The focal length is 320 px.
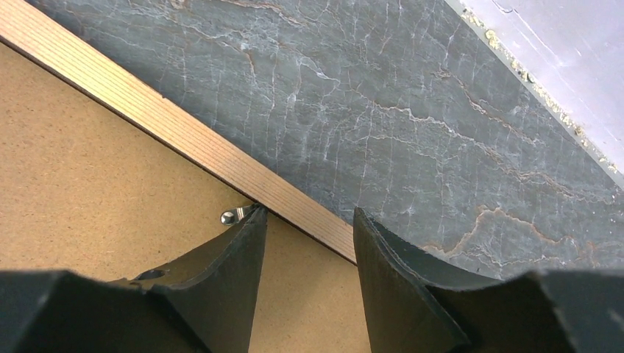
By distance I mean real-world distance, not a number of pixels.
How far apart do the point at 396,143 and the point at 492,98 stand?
0.092 metres

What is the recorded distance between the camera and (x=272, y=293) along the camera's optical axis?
0.164 m

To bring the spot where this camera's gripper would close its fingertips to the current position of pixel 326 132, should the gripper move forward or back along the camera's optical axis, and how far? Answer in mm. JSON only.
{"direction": "forward", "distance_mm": 28}

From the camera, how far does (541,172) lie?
0.828 feet

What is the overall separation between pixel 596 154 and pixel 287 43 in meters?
0.295

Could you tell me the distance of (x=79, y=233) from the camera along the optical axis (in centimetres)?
13.0

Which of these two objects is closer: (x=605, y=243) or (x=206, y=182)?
(x=206, y=182)

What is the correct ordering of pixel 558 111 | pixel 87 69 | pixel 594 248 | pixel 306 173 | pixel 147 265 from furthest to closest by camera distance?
pixel 594 248 → pixel 558 111 → pixel 306 173 → pixel 147 265 → pixel 87 69

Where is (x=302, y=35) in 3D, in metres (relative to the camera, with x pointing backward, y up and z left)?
(-0.171, 0.077, 0.004)

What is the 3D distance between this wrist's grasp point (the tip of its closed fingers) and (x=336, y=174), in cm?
4.0

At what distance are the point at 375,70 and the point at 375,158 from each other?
5.2cm

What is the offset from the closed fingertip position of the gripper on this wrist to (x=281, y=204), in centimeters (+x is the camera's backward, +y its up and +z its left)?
(-0.6, 0.4, 1.3)

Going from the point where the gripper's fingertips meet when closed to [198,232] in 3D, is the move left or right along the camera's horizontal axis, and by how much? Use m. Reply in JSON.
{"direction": "left", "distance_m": 0.051}

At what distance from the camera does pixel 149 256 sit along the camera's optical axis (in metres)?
0.141

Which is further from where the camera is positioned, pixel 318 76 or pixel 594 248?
pixel 594 248

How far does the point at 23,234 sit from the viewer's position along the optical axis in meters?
0.123

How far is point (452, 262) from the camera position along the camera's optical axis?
0.217 meters

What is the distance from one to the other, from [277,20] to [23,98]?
0.114 m

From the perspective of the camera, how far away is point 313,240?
0.564 ft

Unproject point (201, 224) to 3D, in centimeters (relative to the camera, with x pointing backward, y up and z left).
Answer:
(-14.9, -2.2, 5.1)

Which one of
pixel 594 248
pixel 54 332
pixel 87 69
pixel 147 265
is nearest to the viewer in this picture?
pixel 54 332

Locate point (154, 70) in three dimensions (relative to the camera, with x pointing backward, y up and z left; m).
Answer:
(-0.143, 0.049, 0.071)

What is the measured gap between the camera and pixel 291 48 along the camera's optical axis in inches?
6.63

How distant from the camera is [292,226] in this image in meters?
0.165

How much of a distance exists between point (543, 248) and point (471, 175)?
0.102 metres

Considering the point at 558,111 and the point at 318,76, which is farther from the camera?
the point at 558,111
